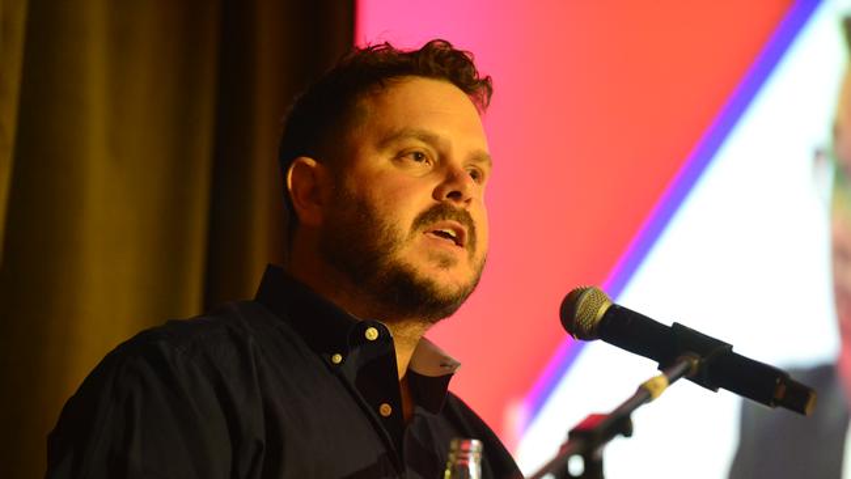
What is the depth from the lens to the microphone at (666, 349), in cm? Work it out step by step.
Edges: (561, 304), (816, 400)
Real size parallel to the image plane ≈ 21.3 cm
Size in pixels = √((816 − 561)² + (400 − 304)²) = 272 px
Focal length ≈ 4320 px
Distance = focal length × real size / size in pixels = 4320 × 21.3 / 272 = 338.3 cm
